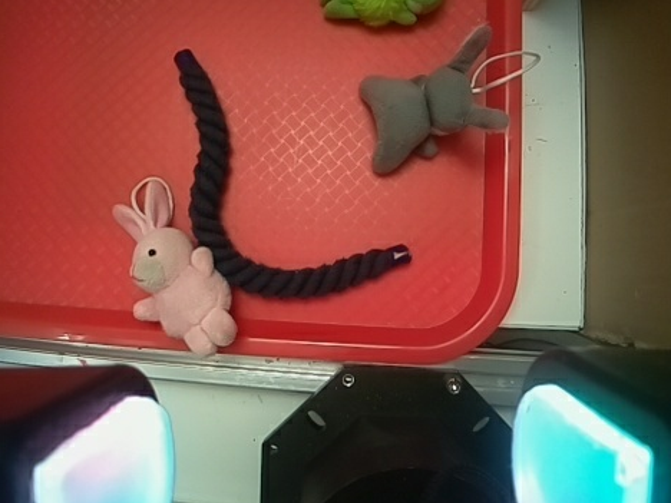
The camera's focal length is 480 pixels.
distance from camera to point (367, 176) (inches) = 11
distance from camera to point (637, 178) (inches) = 9
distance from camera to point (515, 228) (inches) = 11
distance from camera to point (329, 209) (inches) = 11
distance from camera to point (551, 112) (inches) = 11
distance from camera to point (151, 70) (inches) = 11
